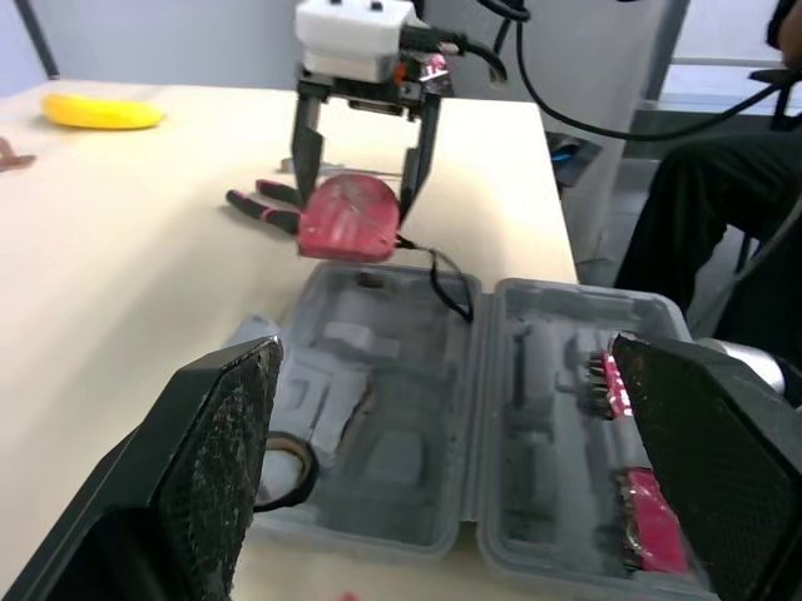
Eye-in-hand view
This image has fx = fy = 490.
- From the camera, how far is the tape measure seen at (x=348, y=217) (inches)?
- 11.5 in
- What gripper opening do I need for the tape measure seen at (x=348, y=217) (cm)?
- 5.9 cm
